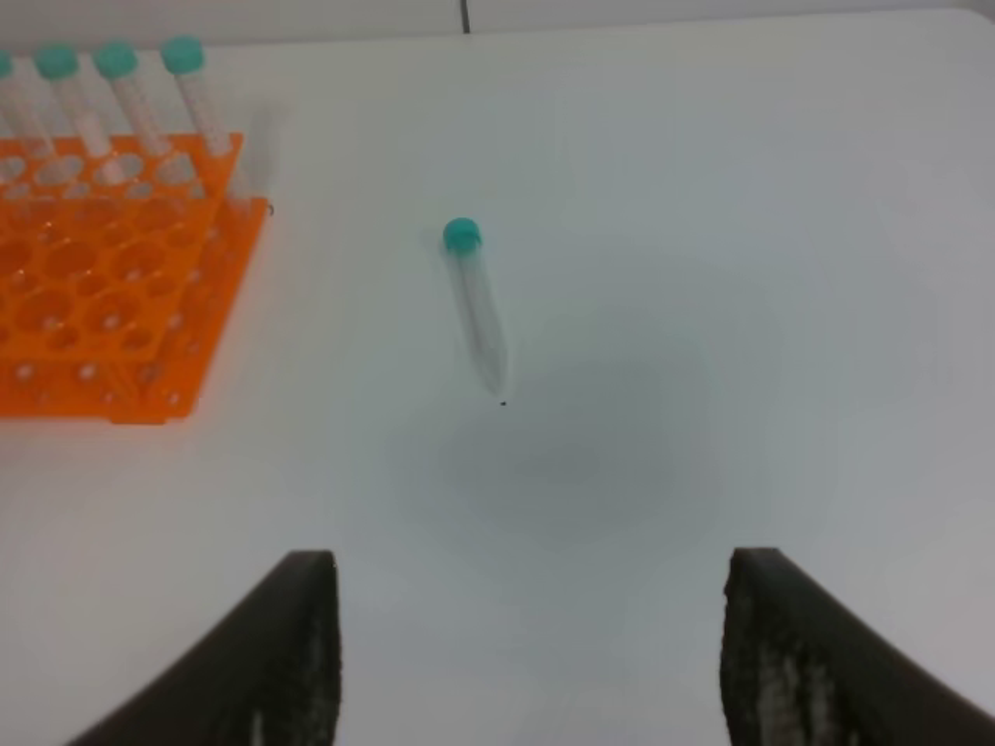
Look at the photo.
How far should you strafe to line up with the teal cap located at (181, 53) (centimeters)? left 16.1
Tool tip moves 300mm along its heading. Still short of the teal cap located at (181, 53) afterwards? Yes
